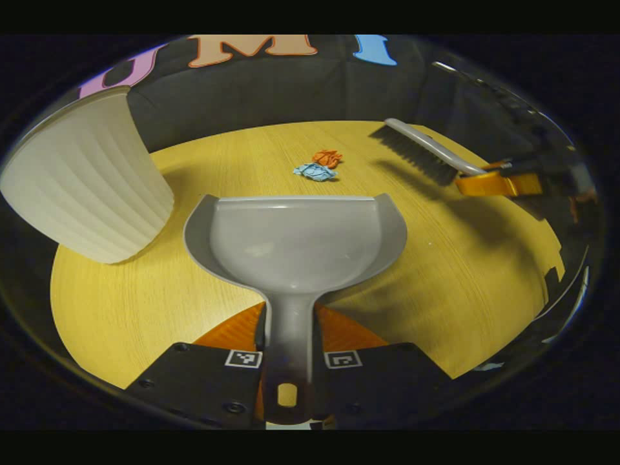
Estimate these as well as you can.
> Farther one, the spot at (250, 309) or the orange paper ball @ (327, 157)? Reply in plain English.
Of the spot at (250, 309) and the orange paper ball @ (327, 157), the more distant from the viewpoint is the orange paper ball @ (327, 157).
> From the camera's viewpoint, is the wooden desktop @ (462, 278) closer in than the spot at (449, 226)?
Yes
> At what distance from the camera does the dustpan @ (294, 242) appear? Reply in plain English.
The dustpan @ (294, 242) is at a depth of 21 cm.
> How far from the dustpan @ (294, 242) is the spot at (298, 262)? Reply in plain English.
The spot at (298, 262) and the dustpan @ (294, 242) sit about 3 cm from each other.
